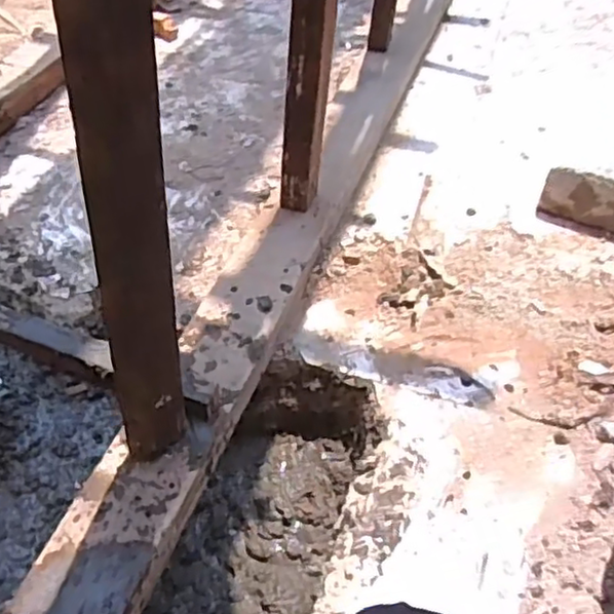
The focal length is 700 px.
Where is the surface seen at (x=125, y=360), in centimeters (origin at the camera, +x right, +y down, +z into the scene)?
(-18.2, 5.5, 67.9)

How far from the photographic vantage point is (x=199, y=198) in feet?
4.22

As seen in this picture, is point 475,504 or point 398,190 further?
point 398,190

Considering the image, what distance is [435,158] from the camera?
1.43m

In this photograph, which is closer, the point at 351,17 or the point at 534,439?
the point at 534,439

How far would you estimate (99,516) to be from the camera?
2.409 ft

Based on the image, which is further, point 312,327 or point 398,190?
point 398,190

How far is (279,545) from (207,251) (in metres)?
0.50

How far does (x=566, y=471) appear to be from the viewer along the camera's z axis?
0.91 metres

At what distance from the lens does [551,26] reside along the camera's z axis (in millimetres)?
1909

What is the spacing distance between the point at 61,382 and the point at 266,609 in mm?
478

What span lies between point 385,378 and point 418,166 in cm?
55.4

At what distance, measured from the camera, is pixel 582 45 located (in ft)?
6.08

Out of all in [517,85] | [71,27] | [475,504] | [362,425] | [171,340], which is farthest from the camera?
[517,85]

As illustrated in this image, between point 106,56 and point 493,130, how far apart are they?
1142 millimetres

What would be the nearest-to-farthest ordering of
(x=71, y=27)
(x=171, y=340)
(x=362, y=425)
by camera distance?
(x=71, y=27) → (x=171, y=340) → (x=362, y=425)

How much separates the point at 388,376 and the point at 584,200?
49.2 cm

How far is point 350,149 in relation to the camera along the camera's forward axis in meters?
1.33

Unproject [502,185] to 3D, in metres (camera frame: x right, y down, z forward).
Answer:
(0.344, -0.214, 1.368)

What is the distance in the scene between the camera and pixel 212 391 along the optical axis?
857mm

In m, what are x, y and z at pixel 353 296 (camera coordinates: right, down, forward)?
(0.066, -0.013, 1.115)

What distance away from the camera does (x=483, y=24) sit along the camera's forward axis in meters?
1.92

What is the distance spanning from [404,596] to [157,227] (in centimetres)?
47.7
